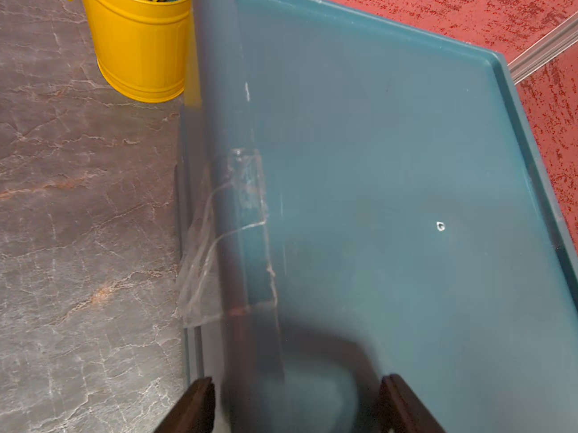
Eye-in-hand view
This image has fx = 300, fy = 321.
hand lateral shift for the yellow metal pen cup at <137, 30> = 5.1in left
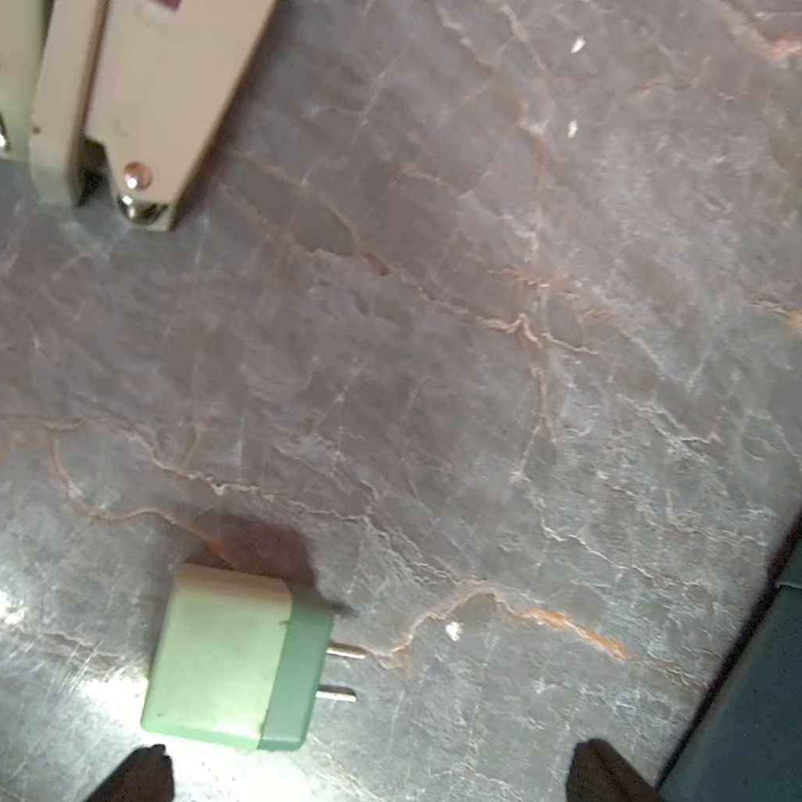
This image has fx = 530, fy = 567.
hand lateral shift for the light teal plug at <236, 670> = 1.4in left
